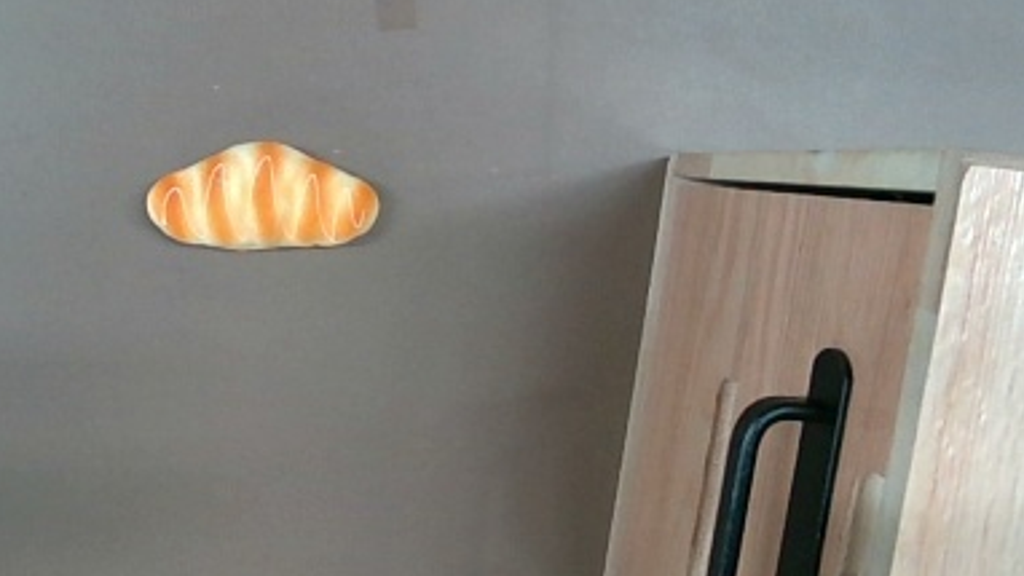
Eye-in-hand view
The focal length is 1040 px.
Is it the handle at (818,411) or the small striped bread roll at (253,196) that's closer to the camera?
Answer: That would be the handle.
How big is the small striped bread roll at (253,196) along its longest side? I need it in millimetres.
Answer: 134 mm or so.
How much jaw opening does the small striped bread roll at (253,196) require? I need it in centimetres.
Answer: roughly 6.1 cm
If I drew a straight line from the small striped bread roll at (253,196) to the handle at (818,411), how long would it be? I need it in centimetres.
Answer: roughly 33.5 cm
